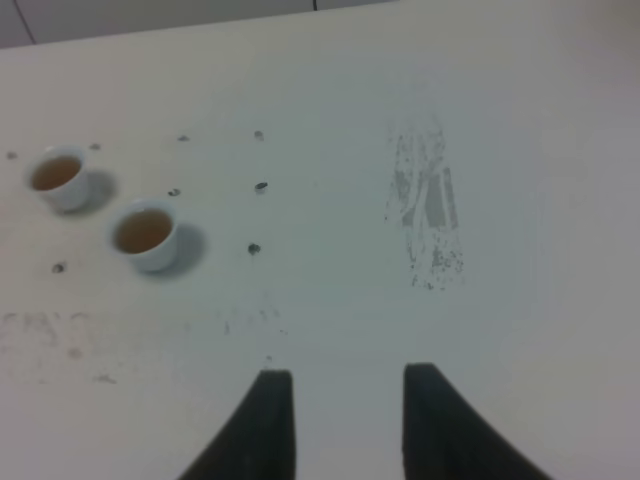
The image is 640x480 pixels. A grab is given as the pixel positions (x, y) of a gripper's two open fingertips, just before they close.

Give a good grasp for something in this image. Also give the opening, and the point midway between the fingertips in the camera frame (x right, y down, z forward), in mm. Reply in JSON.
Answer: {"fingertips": [[109, 281], [196, 220]], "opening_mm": 79, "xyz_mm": [-126, 5, 463]}

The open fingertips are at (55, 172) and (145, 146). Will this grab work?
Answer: No

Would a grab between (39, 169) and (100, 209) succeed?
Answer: Yes

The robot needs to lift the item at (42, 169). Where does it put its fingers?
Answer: [[23, 204], [110, 174]]

